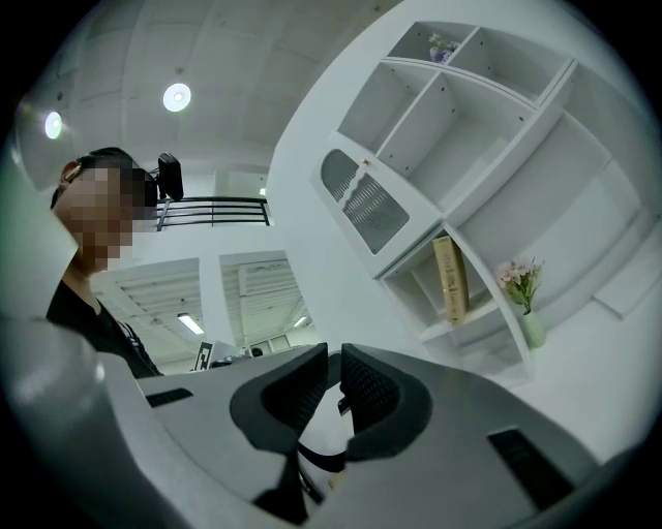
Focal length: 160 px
distance camera the point at <300, 300>
(Unit: cm) Digits only.
439

For this image, determine the depth of the point at <239, 142>. (Unit: cm) Digits only.
293

Which one is closer to the lens, the point at <367, 194> or the point at <306, 179>, in this image?
point at <367, 194>

Measure the point at <239, 142> to the point at <327, 179>, straight line. (Unit: cm) Digits only.
417

At what distance from the camera does the point at <243, 329> appear in cm? Digits only.
410

Depth comparison between the point at <327, 179> and the point at <324, 261>: which is farther?
point at <324, 261>

